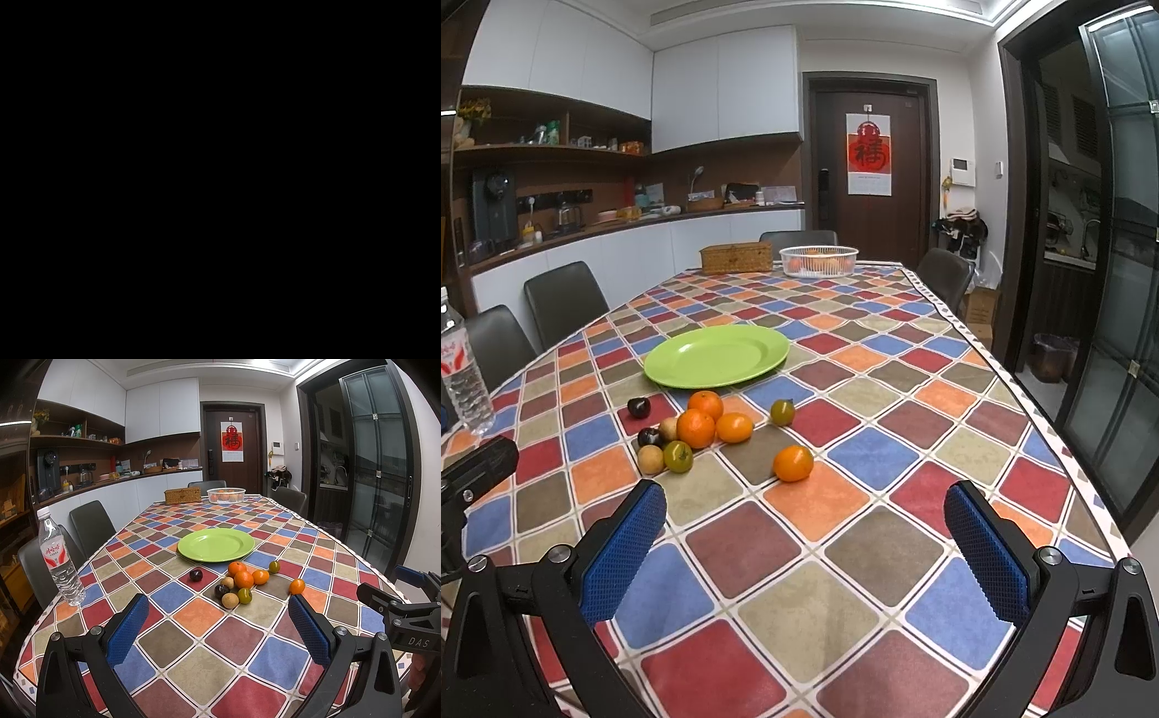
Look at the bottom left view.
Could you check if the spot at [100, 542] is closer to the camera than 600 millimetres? No
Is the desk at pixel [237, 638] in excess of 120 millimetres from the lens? Yes
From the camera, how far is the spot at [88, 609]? I'd estimate 265 millimetres.
